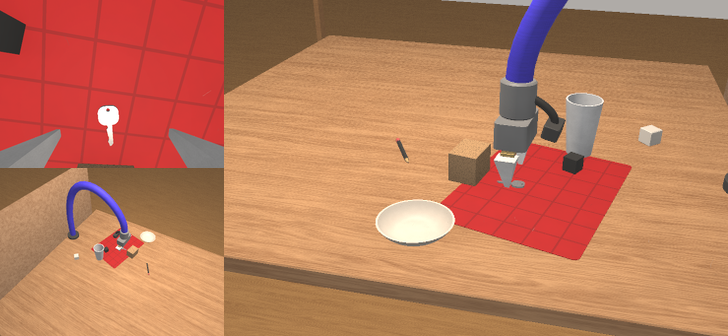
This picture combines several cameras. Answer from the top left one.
Q1. In gripper-forward terms, how far away is the key near <109, 119> from the tips?
A. 0.7 in
B. 1.2 in
A1. A

Q2. how much left or right till im lined up with the key near <109, 119>
Use inches.
A2. 0.2 in left

